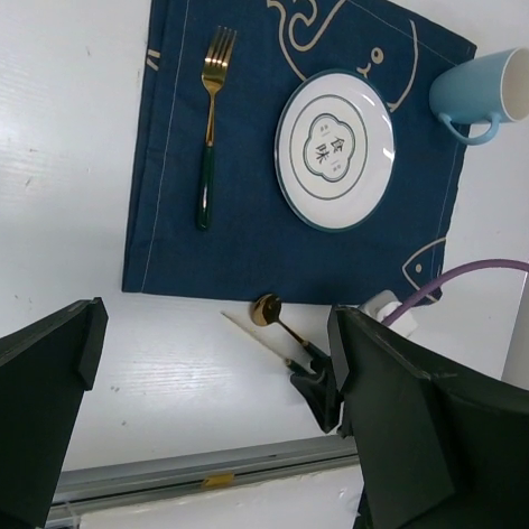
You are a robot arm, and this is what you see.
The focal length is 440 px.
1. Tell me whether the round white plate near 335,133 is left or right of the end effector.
right
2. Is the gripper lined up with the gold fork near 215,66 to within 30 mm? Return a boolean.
false
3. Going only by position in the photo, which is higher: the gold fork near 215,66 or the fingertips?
the gold fork near 215,66
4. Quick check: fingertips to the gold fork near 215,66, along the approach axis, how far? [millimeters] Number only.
334
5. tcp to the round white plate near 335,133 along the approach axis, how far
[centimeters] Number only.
35.8
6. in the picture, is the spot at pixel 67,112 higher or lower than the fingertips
higher
